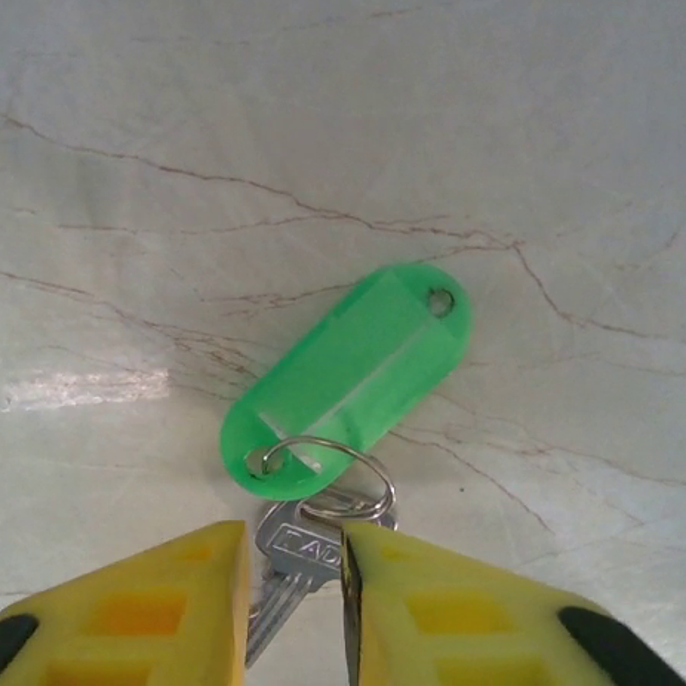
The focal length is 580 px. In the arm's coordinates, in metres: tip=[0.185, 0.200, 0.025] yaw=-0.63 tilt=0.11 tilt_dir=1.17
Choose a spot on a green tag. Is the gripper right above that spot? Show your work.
Green tag: pixel (385, 345)
Going straight down, the gripper lands at: (295, 501)
Error right in the image: about 0.015 m
Error up in the image: about 0.031 m
Image right, in the arm's axes = (cos(yaw), sin(yaw)) = (cos(-0.63), sin(-0.63)) = (0.808, -0.589)
Image up, in the arm's axes = (-sin(yaw), cos(yaw)) = (0.589, 0.808)
Move = error right * image right + error up * image up = 0.015 * (0.808, -0.589) + 0.031 * (0.589, 0.808) = (0.030, 0.016) m
Goal = tip + move = (0.185, 0.200) + (0.030, 0.016) = (0.215, 0.216) m
Length of the move = sqrt(0.030^2 + 0.016^2) = 0.034 m
Lined up (within 0.02 m)? 0.034 >= 0.02, so no
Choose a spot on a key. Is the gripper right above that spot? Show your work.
Key: pixel (300, 544)
Going straight down, the gripper lands at: (295, 501)
Error right in the image: about 0.001 m
Error up in the image: about -0.009 m
Image right, in the arm's axes = (cos(yaw), sin(yaw)) = (cos(-0.63), sin(-0.63)) = (0.808, -0.589)
Image up, in the arm's axes = (-sin(yaw), cos(yaw)) = (0.589, 0.808)
Move = error right * image right + error up * image up = 0.001 * (0.808, -0.589) + (-0.009) * (0.589, 0.808) = (-0.004, -0.008) m
Goal = tip + move = (0.185, 0.200) + (-0.004, -0.008) = (0.181, 0.192) m
Length of the move = sqrt((-0.004)^2 + (-0.008)^2) = 0.009 m
Lined up (within 0.02 m)? 0.009 < 0.02, so yes
